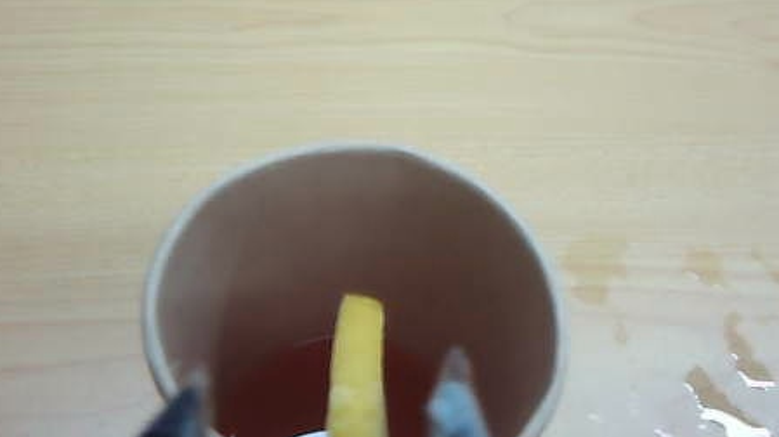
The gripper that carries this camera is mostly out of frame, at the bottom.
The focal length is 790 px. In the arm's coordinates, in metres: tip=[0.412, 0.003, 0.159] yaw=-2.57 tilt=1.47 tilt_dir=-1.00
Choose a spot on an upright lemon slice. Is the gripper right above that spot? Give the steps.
Upright lemon slice: at (356, 406)
Where the gripper would land: (314, 421)
Gap right in the picture ≈ 0.004 m
Gap up in the picture ≈ 0.001 m
Picture right, in the arm's axes = (cos(yaw), sin(yaw)) = (cos(-2.57), sin(-2.57)) = (-0.841, -0.541)
Picture up, in the arm's axes = (-sin(yaw), cos(yaw)) = (0.541, -0.841)
Move = gap right × picture right + gap up × picture up = 0.004 × (-0.841, -0.541) + 0.001 × (0.541, -0.841) = (-0.003, -0.003) m
Goal = tip + move = (0.412, 0.003) + (-0.003, -0.003) = (0.409, 0.000) m
Distance to move = √((-0.003)² + (-0.003)²) = 0.004 m
Lined up (within 0.02 m)? 0.004 < 0.02, so yes
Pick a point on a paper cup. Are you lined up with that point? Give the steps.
Paper cup: at (351, 210)
Where the gripper would land: (314, 421)
Gap right in the picture ≈ 0.000 m
Gap up in the picture ≈ 0.074 m
Picture right, in the arm's axes = (cos(yaw), sin(yaw)) = (cos(-2.57), sin(-2.57)) = (-0.841, -0.541)
Picture up, in the arm's axes = (-sin(yaw), cos(yaw)) = (0.541, -0.841)
Move = gap right × picture right + gap up × picture up = 0.000 × (-0.841, -0.541) + 0.074 × (0.541, -0.841) = (0.040, -0.062) m
Goal = tip + move = (0.412, 0.003) + (0.040, -0.062) = (0.452, -0.059) m
Distance to move = √(0.040² + (-0.062)²) = 0.074 m
Lined up (within 0.02 m)? 0.074 ≥ 0.02, so no
